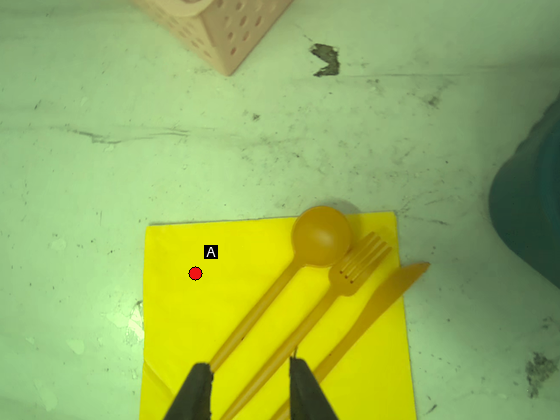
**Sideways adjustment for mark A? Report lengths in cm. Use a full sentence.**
Centering the tool tip on mark A calls for a sideways translation of 3.8 cm to the left.

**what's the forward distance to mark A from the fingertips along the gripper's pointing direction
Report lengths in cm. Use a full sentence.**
The approach-axis offset between the TCP and mark A is 12.6 cm.

